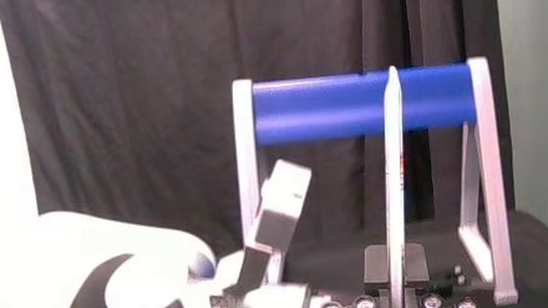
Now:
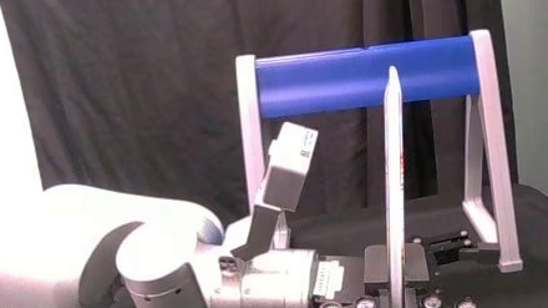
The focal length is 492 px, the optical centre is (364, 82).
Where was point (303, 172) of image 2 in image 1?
[295, 215]
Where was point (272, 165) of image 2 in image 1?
[264, 206]
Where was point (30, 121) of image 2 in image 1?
[25, 134]
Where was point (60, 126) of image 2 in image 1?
[55, 140]
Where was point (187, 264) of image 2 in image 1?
[177, 301]
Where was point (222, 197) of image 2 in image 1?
[217, 213]
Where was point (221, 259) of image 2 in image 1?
[211, 297]
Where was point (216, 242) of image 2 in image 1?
[207, 275]
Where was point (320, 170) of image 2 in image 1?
[317, 190]
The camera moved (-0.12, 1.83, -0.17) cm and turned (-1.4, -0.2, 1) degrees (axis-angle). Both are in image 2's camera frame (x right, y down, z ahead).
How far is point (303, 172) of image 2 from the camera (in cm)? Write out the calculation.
Same point in image 1: (295, 215)
Lens distortion: small
Corrected for the turn = (295, 215) rotated by (1.4, 0.2, -1) degrees = (299, 203)
Disparity in y = 203 - 172 = 31 px
Pixels from centre = 203 - 82 = 121 px
Depth = (focal length × move down - pixels from centre × move ahead) / disparity = (492 × 1.83 - 121 × (-0.17)) / 31 = (900.36 - (-20.57)) / 31 = 920.93 / 31 = 29.7 cm
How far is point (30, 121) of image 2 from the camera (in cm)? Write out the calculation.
Same point in image 1: (25, 134)
Lens distortion: small
Corrected for the turn = (25, 134) rotated by (1.4, 0.2, -1) degrees = (29, 128)
Disparity in y = 128 - 121 = 7 px, too small to triangulate
Depth ≈ 129.6 cm
